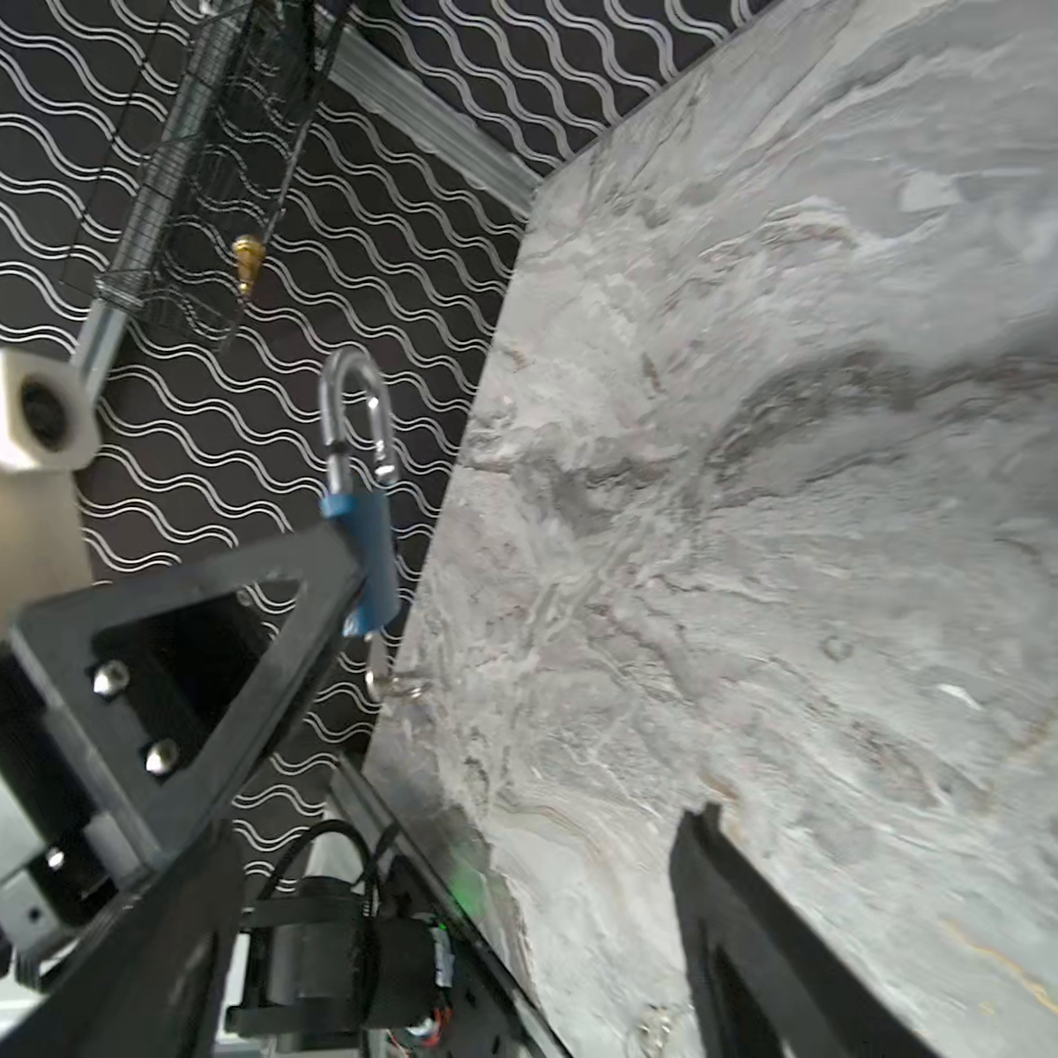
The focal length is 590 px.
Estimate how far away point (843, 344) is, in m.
0.33
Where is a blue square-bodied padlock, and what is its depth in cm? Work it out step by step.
Location: (359, 512)
Opposite edges: (352, 492), (370, 633)
Size in the image = sqrt((370 - 352)^2 + (633 - 492)^2) = 142 px
Real size ≈ 3.4 cm
Distance = focal length * real size / size in the image = 590 * 3.4 / 142 = 14.1 cm
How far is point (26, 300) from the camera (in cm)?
55.6
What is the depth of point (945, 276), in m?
0.29
